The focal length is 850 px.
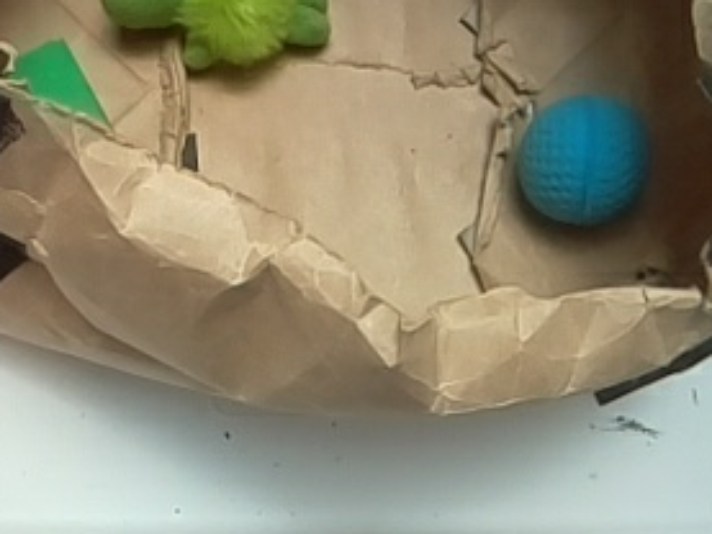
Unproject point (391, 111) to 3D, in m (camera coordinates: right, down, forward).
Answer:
(0.012, -0.053, 0.310)

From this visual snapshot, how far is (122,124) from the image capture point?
0.926 feet

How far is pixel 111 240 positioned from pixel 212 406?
0.112 metres

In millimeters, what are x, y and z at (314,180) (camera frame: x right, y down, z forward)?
(-14, -29, 300)

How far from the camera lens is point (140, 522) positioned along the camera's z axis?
0.877ft

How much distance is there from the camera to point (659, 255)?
291 millimetres

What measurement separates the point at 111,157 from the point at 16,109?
0.073ft

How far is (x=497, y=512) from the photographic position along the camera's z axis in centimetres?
29.1

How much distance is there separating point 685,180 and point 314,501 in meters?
0.148

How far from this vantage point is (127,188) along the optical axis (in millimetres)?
178

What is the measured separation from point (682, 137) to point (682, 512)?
125mm

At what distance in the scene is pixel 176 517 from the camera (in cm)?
27.0

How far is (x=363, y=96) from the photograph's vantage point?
1.014 feet

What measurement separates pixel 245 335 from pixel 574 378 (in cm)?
7.4

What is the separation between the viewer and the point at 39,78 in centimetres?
26.9

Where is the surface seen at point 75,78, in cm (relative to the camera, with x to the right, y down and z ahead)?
(-8.9, -6.3, 27.4)

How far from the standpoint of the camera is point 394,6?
0.317m

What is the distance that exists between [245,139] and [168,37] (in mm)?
42
